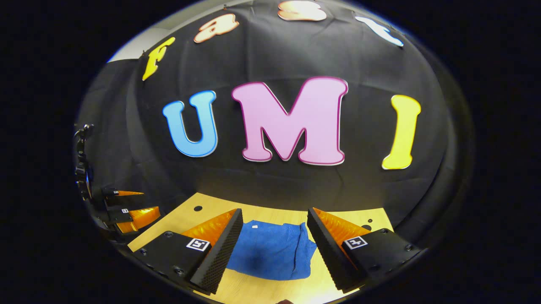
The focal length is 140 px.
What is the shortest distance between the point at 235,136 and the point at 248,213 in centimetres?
42.2

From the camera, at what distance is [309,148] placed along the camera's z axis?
0.411m

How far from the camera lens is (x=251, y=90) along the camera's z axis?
0.374 m

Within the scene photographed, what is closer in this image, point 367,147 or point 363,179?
point 367,147

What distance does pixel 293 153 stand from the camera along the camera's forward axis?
0.439 m

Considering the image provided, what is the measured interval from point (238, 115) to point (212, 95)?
0.137 metres

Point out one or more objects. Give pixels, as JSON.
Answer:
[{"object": "wooden table", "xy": [249, 291]}]

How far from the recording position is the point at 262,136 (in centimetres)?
43.7

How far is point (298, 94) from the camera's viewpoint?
346mm

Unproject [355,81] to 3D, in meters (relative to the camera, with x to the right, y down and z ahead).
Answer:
(0.243, -0.242, 0.279)

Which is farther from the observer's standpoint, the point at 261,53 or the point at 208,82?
the point at 208,82

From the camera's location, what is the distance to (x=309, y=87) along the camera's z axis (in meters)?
0.327

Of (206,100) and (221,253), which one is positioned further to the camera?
(206,100)

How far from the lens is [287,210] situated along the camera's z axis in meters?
0.600

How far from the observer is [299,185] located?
50.5 cm

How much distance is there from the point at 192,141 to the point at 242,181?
0.307 metres

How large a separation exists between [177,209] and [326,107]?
2.988 ft

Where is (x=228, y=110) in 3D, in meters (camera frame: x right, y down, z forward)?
(-0.149, -0.177, 0.428)
